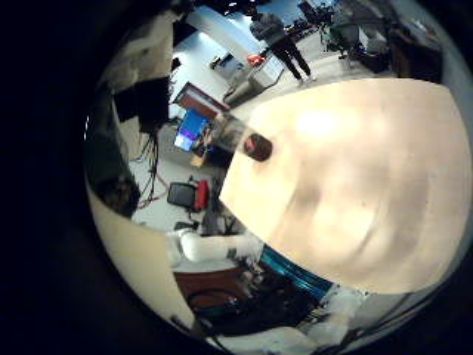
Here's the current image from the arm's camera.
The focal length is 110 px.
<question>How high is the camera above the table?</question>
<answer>342 mm.</answer>
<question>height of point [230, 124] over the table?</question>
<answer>226 mm.</answer>
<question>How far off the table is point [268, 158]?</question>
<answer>0 mm.</answer>
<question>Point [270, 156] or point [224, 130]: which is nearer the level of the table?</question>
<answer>Point [270, 156].</answer>
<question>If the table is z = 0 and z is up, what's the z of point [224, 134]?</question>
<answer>226 mm.</answer>
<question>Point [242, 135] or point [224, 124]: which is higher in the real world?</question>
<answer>Point [224, 124].</answer>
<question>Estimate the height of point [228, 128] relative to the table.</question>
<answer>225 mm.</answer>
